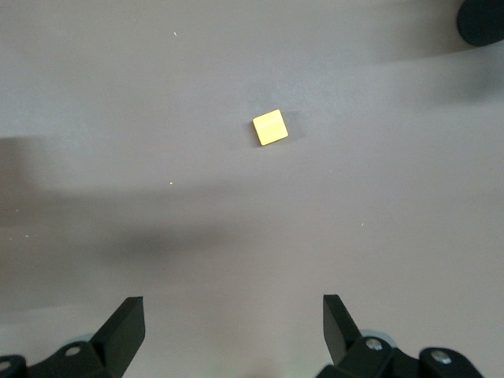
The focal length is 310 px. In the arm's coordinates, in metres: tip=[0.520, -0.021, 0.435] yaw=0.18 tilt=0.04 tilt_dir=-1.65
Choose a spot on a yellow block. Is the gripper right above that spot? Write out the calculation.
Yellow block: at (270, 125)
Where the gripper would land: (248, 185)
Offset right in the image ≈ 0.041 m
Offset up in the image ≈ 0.113 m
Image right, in the arm's axes = (cos(yaw), sin(yaw)) = (cos(0.18), sin(0.18)) = (0.984, 0.179)
Image up, in the arm's axes = (-sin(yaw), cos(yaw)) = (-0.179, 0.984)
Move = offset right * image right + offset up * image up = 0.041 * (0.984, 0.179) + 0.113 * (-0.179, 0.984) = (0.020, 0.119) m
Target = tip + move = (0.520, -0.021) + (0.020, 0.119) = (0.540, 0.098) m
Distance to move = sqrt(0.020^2 + 0.119^2) = 0.121 m
Lined up (within 0.02 m)? 0.121 >= 0.02, so no
